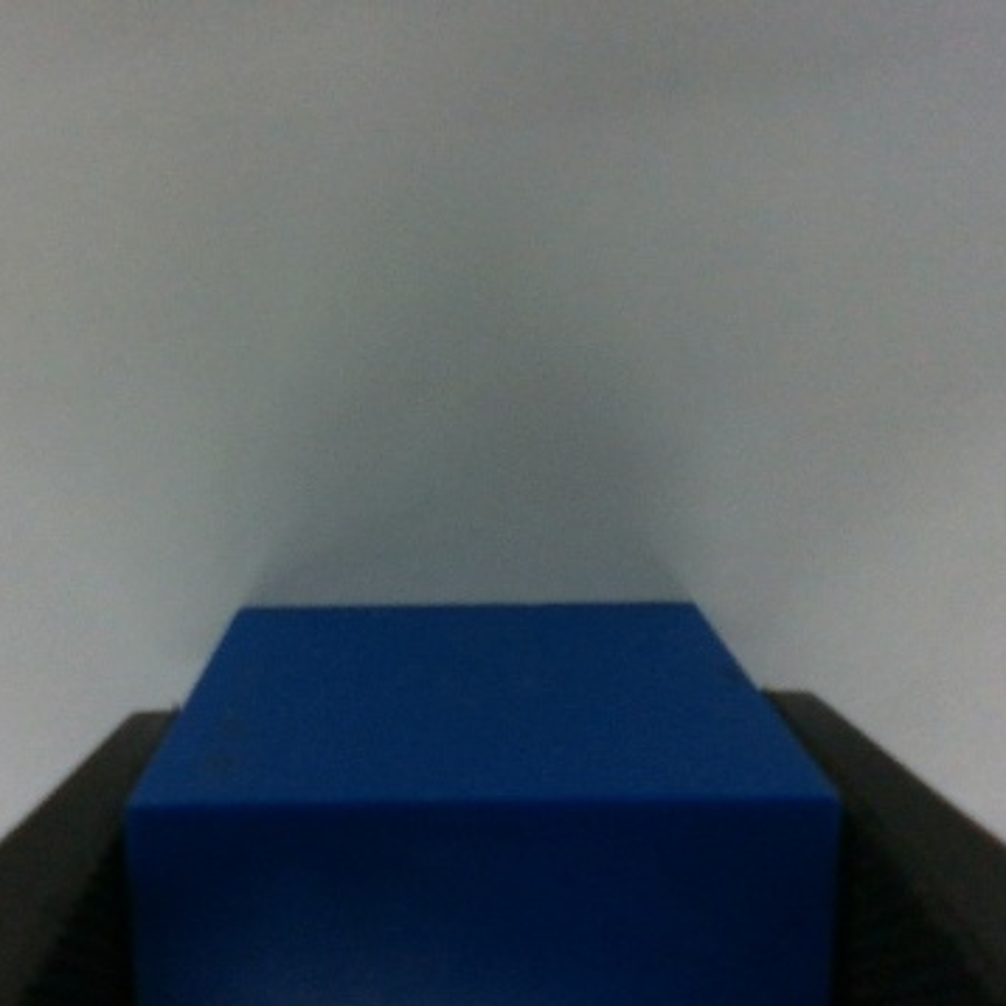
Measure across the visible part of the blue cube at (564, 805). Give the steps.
True size ~ 5.4 cm
Opposite edges: (130, 805), (838, 805)
Size in the image = 838 - 130 = 708 px
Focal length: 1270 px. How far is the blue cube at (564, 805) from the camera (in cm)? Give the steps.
Distance = focal length * true size / size in the image = 1270 * 5.4 / 708 = 9.7 cm
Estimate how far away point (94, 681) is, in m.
0.14
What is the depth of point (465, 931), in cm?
9.8
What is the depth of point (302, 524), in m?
0.14
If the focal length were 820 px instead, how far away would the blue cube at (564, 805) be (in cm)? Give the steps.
Distance = focal length * true size / size in the image = 820 * 5.4 / 708 = 6.3 cm
